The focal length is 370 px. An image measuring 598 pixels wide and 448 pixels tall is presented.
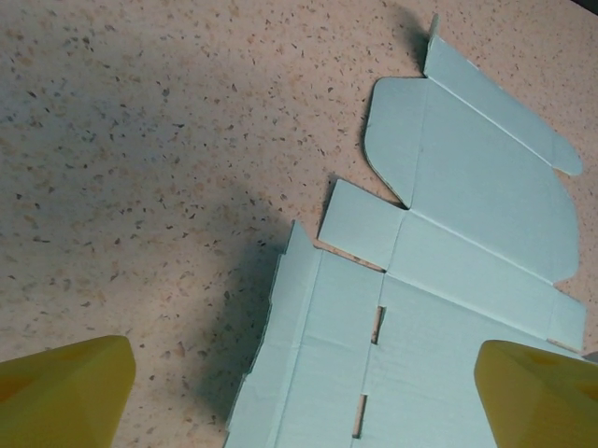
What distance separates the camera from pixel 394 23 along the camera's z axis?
0.248 m

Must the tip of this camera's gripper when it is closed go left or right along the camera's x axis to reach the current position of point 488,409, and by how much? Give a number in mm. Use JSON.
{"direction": "right", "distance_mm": 45}

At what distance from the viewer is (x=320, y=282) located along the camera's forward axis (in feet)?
0.599

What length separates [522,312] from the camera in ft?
0.818

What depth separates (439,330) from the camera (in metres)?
0.213

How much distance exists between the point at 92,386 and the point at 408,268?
17.2 centimetres

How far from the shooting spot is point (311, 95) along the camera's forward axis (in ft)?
0.667

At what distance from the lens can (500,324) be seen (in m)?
0.237

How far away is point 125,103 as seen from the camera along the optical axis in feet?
0.516

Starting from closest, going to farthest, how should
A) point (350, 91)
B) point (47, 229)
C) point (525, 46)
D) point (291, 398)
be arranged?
point (47, 229) → point (291, 398) → point (350, 91) → point (525, 46)

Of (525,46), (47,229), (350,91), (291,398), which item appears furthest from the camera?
(525,46)

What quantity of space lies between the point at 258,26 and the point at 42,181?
132 mm

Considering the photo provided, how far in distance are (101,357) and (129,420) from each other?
3.05 inches

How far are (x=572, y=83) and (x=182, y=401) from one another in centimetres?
42.7

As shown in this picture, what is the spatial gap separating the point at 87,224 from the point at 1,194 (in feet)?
0.097

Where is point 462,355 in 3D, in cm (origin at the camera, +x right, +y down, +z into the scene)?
(9.9, 7.9, 21.7)

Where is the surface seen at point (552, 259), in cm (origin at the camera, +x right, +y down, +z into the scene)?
(19.6, 2.7, 27.8)

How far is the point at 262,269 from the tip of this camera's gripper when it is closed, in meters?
0.081

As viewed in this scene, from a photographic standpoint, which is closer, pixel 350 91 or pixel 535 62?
pixel 350 91

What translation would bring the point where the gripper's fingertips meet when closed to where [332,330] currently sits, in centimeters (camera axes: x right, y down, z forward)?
(1.5, 1.9, 8.7)

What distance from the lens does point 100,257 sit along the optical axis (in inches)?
5.58

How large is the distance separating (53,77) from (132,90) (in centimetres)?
2.9

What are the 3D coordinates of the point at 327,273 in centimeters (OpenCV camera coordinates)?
(1.4, 2.6, 18.5)

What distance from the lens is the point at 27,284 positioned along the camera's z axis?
0.130m

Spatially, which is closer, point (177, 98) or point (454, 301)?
point (177, 98)

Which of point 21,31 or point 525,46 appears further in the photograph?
point 525,46

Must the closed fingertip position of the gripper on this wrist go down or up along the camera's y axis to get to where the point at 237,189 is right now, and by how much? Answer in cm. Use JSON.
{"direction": "up", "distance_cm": 5.0}
